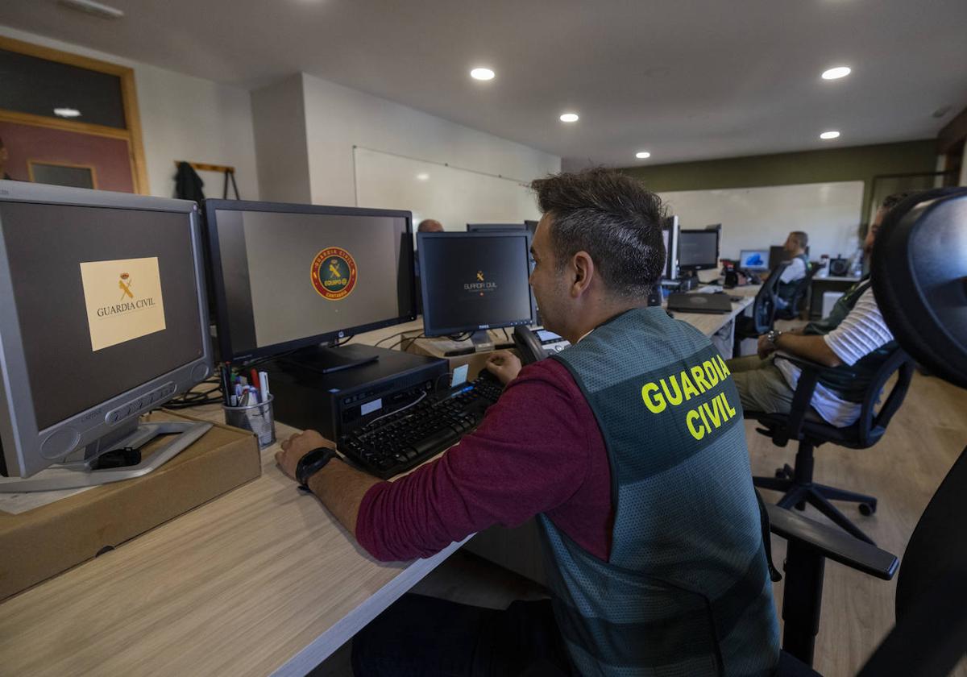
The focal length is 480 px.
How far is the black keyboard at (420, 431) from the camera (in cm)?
105.9
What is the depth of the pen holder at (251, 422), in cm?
104.4
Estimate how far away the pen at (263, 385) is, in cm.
103.9
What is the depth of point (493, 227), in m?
2.251
